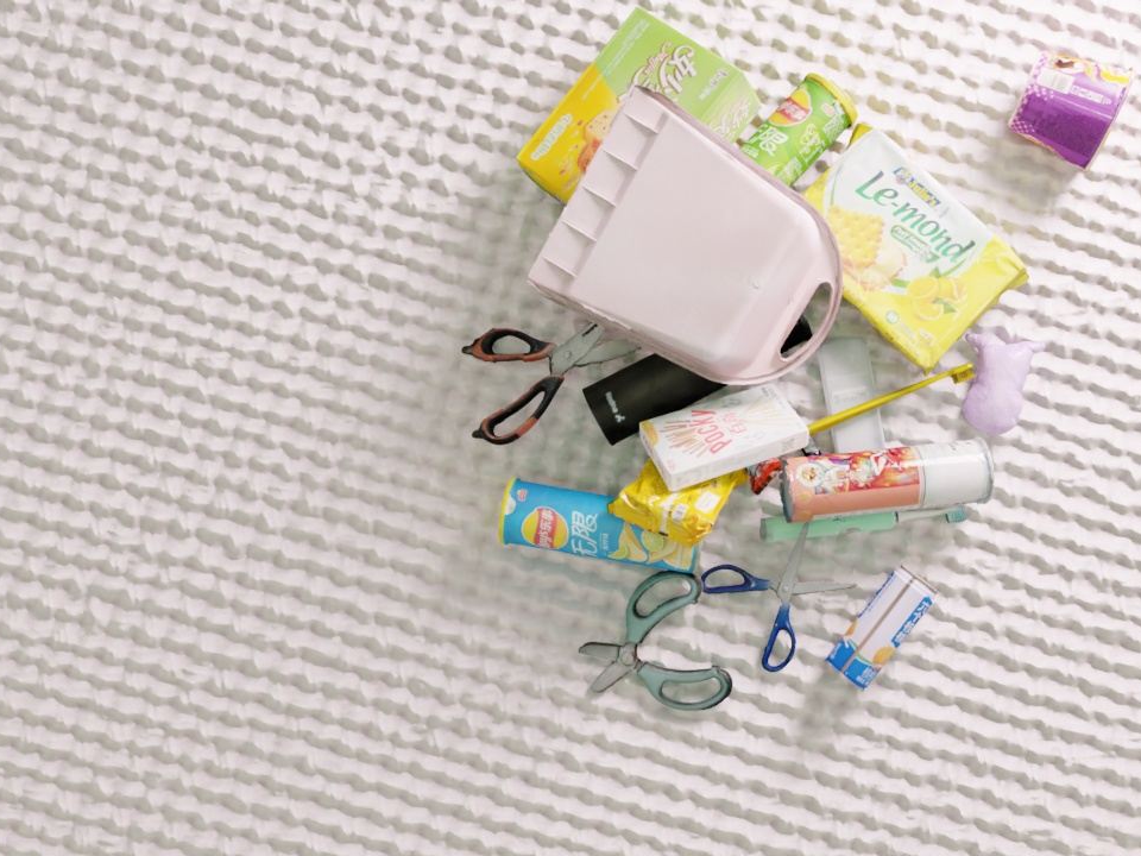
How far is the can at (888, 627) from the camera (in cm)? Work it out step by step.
Opposite edges: (918, 577), (844, 677)
Physical size across the line of sight ~ 13.2 cm
Size in the image = sqrt((918 - 844)**2 + (677 - 577)**2) = 124 px
Focal length ~ 1090 px
Depth = focal length * physical size / size in the image = 1090 * 13.2 / 124 = 116.0 cm
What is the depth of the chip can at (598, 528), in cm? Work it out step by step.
Opposite edges: (500, 515), (699, 546)
Physical size across the line of sight ~ 21.2 cm
Size in the image = sqrt((699 - 500)**2 + (546 - 515)**2) = 201 px
Depth = focal length * physical size / size in the image = 1090 * 21.2 / 201 = 115.0 cm
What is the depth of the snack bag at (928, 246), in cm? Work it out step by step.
Opposite edges: (819, 176), (977, 319)
Physical size across the line of sight ~ 22.5 cm
Size in the image = sqrt((977 - 819)**2 + (319 - 176)**2) = 213 px
Depth = focal length * physical size / size in the image = 1090 * 22.5 / 213 = 115.1 cm
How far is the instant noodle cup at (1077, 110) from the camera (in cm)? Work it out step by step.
Opposite edges: (1092, 61), (1048, 150)
Physical size across the line of sight ~ 10.4 cm
Size in the image = sqrt((1092 - 1048)**2 + (150 - 61)**2) = 99 px
Depth = focal length * physical size / size in the image = 1090 * 10.4 / 99 = 114.5 cm
